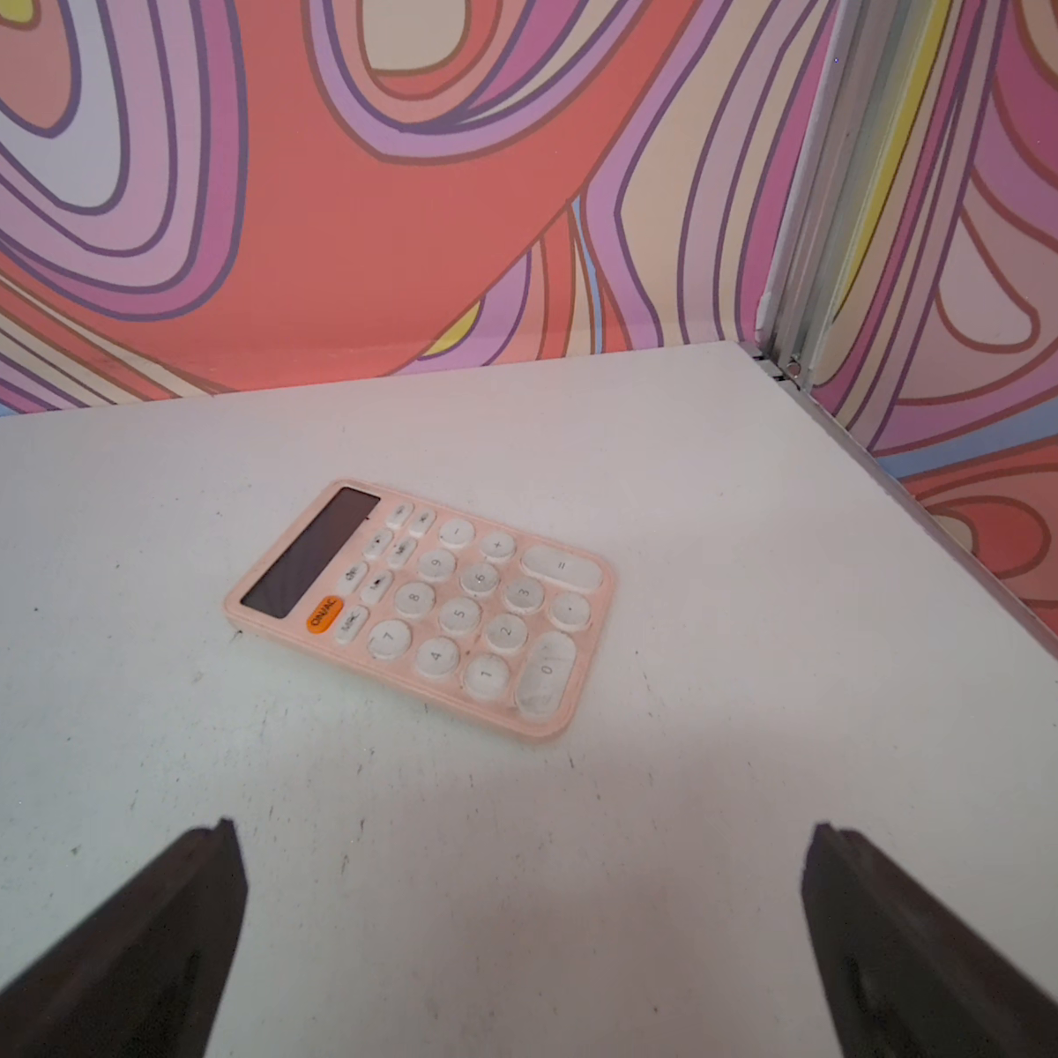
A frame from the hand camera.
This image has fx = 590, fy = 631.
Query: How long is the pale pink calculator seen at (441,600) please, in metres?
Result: 0.141 meters
